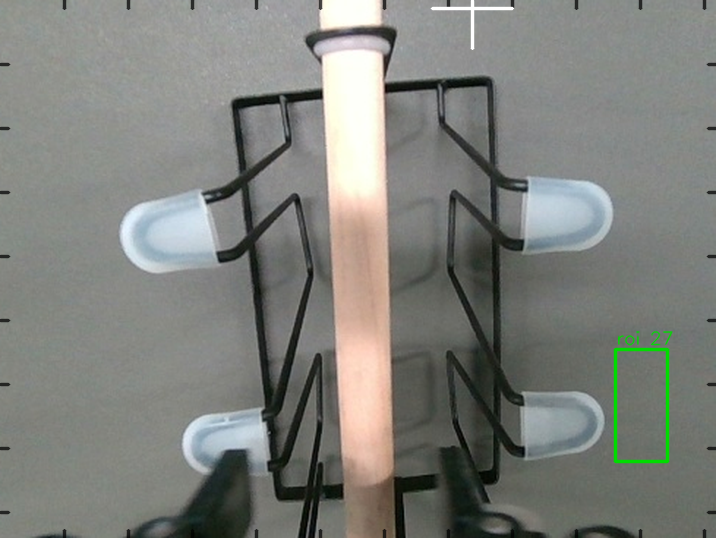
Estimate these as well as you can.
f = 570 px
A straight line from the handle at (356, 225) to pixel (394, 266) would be 17.9cm long.
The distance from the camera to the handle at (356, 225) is 12.8cm.
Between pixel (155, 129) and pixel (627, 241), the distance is 25.5cm.
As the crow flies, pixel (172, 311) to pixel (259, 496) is 12.1cm.
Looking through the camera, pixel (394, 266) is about 30.6cm away.
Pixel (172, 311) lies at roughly 31.3cm from the camera.
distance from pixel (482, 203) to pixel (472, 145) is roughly 3.0cm
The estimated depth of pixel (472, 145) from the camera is 29.3cm.
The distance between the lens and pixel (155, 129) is 29.4cm.
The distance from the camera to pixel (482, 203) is 29.9cm.
